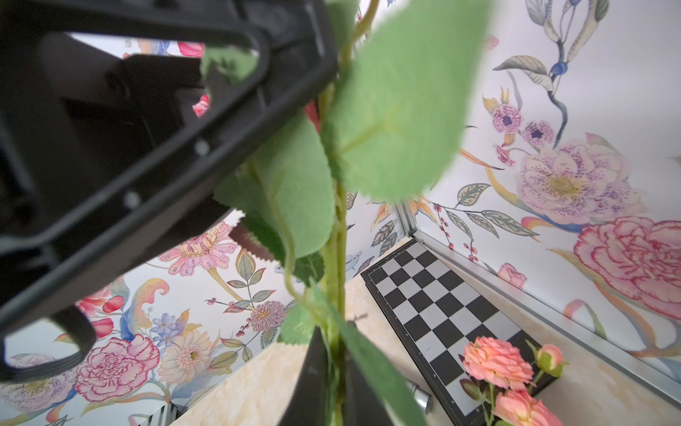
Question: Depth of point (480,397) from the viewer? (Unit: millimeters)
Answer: Approximately 322 mm

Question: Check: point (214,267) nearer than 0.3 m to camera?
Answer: No

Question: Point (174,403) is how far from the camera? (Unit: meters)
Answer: Approximately 0.585 m

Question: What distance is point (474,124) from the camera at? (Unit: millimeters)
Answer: Approximately 367 mm

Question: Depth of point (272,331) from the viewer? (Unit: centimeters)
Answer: Approximately 63.6 cm

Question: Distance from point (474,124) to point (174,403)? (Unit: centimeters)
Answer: Approximately 86.0 cm

